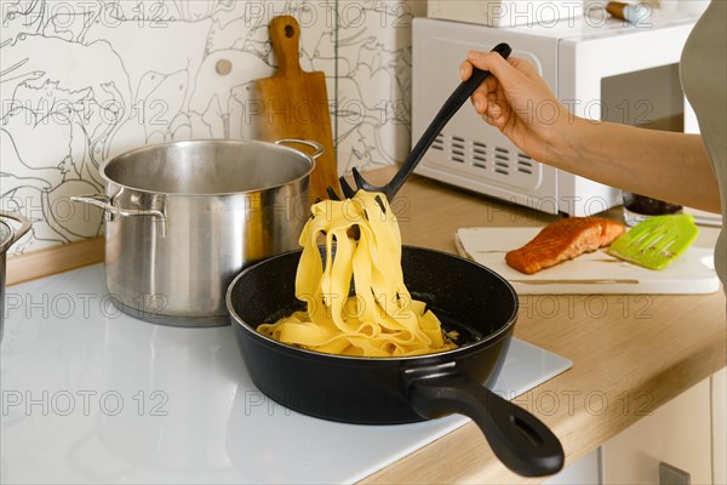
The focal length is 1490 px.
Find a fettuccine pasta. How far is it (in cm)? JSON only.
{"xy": [372, 283], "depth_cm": 160.6}
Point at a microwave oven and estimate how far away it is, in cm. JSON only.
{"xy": [574, 79], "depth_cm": 197.5}
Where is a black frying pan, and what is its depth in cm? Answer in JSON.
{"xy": [399, 377], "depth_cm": 146.0}
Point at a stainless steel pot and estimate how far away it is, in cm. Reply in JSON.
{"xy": [196, 222], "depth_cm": 169.1}
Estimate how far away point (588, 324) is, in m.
1.75
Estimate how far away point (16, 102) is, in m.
1.83
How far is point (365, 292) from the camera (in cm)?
159.1
